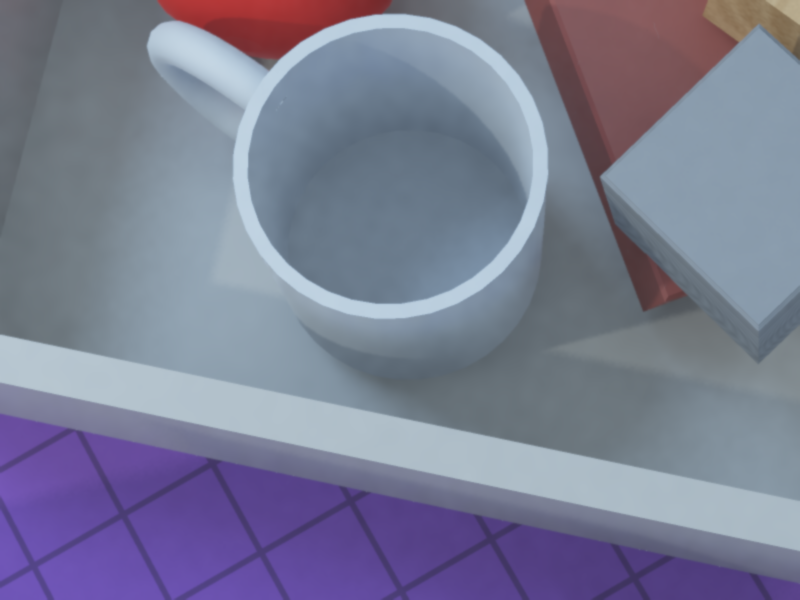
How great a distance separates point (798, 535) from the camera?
37.1 centimetres

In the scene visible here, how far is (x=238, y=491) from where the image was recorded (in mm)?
455

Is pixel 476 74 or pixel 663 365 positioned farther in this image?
pixel 663 365

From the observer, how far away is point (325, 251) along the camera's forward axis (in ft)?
1.505

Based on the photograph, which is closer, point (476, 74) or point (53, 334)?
point (476, 74)

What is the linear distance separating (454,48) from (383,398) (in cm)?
9.9

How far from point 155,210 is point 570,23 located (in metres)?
0.117

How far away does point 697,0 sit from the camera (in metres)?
0.424

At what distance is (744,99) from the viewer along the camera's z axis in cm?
37.7

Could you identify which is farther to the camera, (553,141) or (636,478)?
(553,141)

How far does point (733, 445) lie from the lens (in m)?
0.447

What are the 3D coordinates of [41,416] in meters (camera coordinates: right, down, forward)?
(-0.086, 0.028, 0.445)

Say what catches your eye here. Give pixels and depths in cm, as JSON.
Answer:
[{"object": "block", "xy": [724, 193], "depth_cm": 37.4}]

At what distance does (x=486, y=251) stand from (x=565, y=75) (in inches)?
1.94

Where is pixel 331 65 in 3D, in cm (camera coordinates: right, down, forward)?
(-1.5, -5.1, 40.5)

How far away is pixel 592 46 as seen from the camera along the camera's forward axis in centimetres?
42.1

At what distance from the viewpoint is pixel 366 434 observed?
0.380 m

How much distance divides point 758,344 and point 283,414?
0.324 ft
